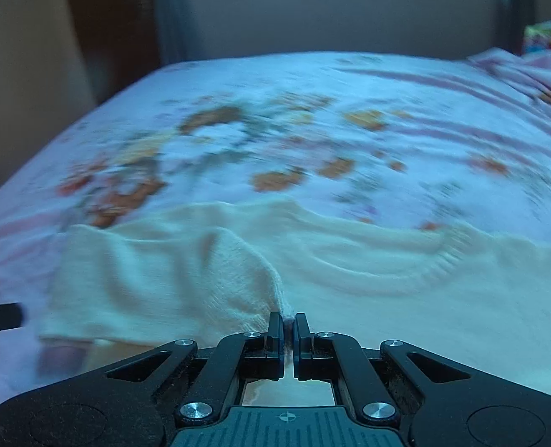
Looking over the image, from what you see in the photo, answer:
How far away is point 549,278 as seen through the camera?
18.6 cm

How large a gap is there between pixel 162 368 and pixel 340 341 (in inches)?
2.13

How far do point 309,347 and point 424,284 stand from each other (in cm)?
15.1

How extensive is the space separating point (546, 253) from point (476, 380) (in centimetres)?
24.7

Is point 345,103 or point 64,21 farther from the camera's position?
point 64,21

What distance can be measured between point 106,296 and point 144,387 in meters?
0.209

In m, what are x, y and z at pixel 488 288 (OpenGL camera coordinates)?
(0.162, -0.047, -0.195)

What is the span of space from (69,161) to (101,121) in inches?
8.05

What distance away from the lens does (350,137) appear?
0.400 m

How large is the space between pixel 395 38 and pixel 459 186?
148.9cm

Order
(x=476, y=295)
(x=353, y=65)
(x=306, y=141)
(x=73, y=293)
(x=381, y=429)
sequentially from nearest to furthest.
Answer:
(x=381, y=429), (x=476, y=295), (x=73, y=293), (x=306, y=141), (x=353, y=65)

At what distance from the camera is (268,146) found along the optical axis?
1.316ft

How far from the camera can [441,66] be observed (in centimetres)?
72.6

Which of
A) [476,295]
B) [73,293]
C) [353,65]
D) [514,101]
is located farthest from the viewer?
[353,65]

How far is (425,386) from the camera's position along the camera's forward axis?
0.059 meters

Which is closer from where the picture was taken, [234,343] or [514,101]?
[234,343]

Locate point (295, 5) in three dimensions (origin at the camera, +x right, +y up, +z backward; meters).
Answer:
(0.094, 1.202, -1.402)

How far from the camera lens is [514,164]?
0.314 m

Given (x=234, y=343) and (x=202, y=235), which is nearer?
(x=234, y=343)

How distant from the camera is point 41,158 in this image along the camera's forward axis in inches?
23.19

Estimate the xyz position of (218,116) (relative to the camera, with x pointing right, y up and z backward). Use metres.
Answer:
(-0.102, 0.192, -0.529)

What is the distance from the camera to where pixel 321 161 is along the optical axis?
1.177ft

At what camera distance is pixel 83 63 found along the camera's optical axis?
6.453ft
